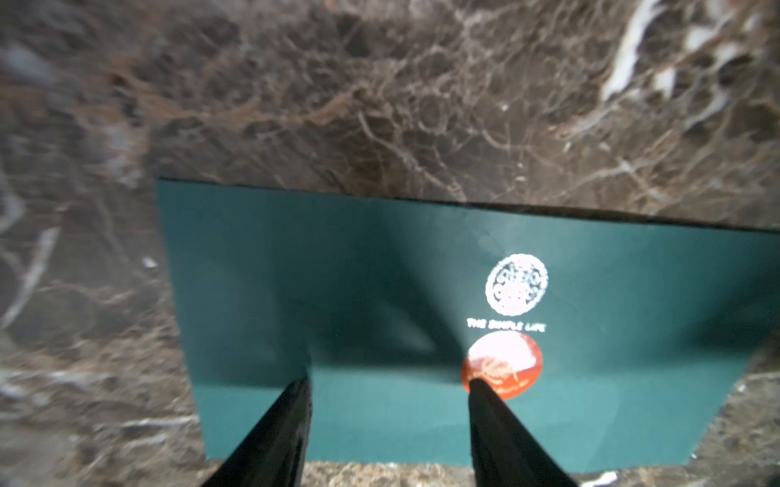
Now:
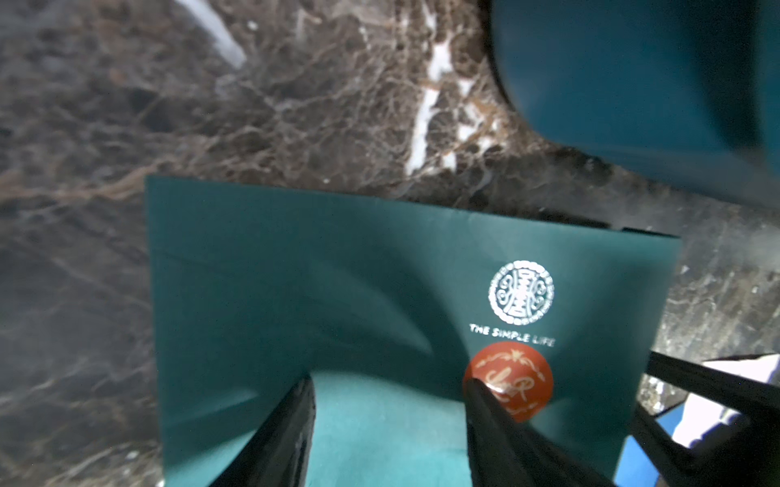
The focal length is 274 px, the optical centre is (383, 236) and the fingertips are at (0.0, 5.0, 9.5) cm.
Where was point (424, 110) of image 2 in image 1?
[643, 11]
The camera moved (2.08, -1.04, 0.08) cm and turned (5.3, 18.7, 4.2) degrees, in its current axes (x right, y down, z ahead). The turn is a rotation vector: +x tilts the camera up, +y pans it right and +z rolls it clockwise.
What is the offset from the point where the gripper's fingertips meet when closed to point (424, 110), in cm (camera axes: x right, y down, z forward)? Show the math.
Same point in image 1: (643, 11)
Lens distortion: small
With the camera's turn undone = (643, 11) rotated by (-5.3, -18.7, -4.2) degrees = (489, 76)
Disparity in x = 489 − 424 = 65 px
Pixels from centre = 489 − 383 = 106 px
Depth = (focal length × move right − pixels from centre × move ahead) / disparity = (274 × 2.08 − 106 × 0.08) / 65 = (569.92 − 8.48) / 65 = 561.44 / 65 = 8.6 cm
Right of the camera ≈ 1.3 cm
Down from the camera ≈ -3.7 cm
Offset = (right, down, depth) − fingertips = (1.3, -3.7, 8.6) − (0.0, 5.0, 9.5) = (1.3, -8.7, -0.9) cm
Between the fingers? no
